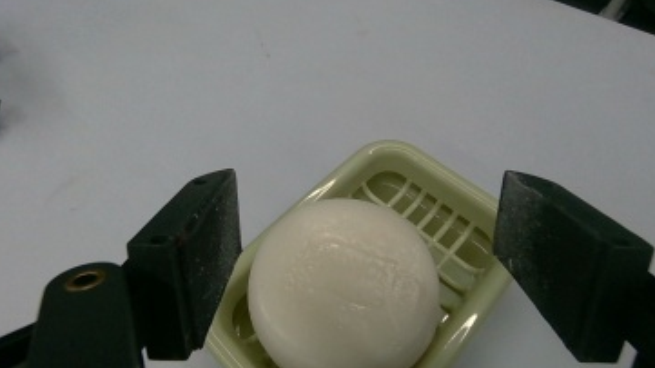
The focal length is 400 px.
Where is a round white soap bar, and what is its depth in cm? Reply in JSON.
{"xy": [345, 287], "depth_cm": 12.7}
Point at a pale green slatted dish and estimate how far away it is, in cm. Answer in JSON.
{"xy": [391, 176], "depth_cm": 19.1}
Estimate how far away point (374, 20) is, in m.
0.295
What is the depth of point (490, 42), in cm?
27.7
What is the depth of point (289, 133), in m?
0.235
